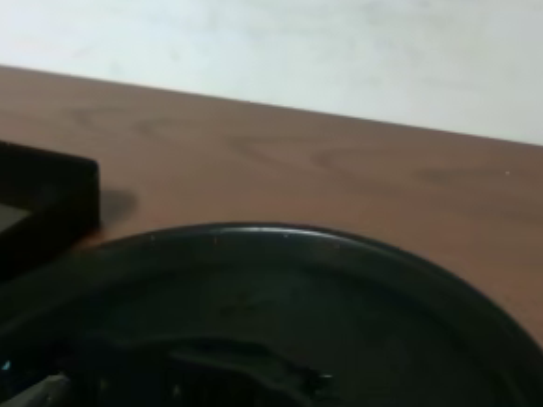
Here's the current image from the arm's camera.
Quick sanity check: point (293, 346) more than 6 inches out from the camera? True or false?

True

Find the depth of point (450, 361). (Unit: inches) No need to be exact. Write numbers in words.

Thirteen inches

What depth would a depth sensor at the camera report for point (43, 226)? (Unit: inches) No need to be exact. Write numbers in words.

Seventeen inches

